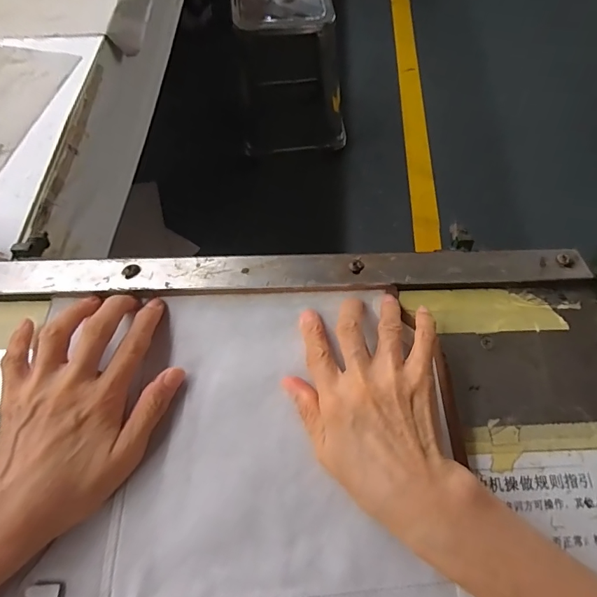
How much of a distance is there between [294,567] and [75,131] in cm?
61.8

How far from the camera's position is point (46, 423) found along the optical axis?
0.919 feet

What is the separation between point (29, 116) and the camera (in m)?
0.63

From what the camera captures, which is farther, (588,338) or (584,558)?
(588,338)

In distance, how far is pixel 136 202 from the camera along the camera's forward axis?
1429 mm

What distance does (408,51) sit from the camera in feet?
6.01

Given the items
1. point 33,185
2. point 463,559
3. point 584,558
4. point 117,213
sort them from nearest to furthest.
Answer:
point 463,559
point 584,558
point 33,185
point 117,213

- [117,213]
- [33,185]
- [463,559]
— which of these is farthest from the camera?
[117,213]

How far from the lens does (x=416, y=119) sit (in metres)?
1.63

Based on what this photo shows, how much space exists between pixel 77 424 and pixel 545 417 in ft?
1.04

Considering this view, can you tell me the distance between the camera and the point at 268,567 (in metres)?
0.27

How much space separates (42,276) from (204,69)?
1384 mm

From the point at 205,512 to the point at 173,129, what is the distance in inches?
57.37

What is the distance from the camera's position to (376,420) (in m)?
0.26

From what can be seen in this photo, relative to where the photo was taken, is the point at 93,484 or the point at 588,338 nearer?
the point at 93,484

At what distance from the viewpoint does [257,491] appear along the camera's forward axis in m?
0.29

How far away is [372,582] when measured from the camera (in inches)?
10.25

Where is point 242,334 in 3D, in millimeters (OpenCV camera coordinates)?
(-41, 27, 336)

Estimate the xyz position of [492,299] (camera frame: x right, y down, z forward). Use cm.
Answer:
(16.4, 0.1, 33.6)

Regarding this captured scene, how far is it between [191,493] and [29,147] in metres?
0.54

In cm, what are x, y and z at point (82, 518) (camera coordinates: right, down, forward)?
(-13.1, 13.6, 28.3)

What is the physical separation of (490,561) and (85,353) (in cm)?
27.5

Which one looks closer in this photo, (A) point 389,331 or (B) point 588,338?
(A) point 389,331
